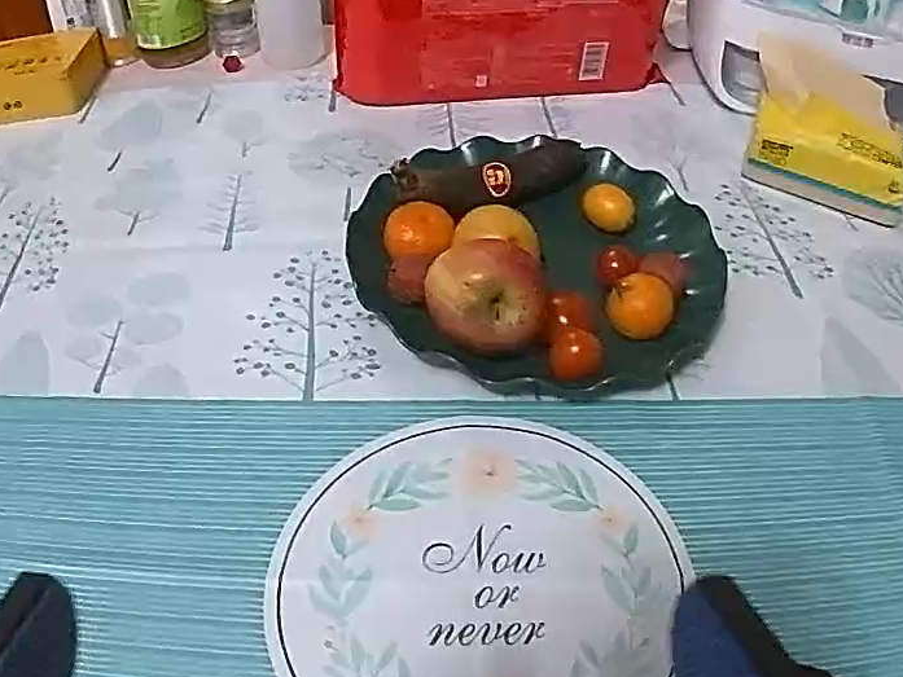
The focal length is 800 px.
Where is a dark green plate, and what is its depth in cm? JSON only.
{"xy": [667, 223], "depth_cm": 50.7}
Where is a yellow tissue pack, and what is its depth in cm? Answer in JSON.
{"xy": [825, 141], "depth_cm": 51.3}
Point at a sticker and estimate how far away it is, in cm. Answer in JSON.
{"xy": [473, 590], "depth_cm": 35.8}
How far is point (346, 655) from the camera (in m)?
0.340
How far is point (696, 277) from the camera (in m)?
0.469
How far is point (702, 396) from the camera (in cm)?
42.6
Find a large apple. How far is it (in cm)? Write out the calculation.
Pixel: (487, 293)
Edge pixels: (425, 296), (547, 296)
Span in the image = 547 - 425 = 122 px
Real span ≈ 6.4 cm
Depth = focal length · real span / span in the image = 800 · 6.4 / 122 = 42.0 cm
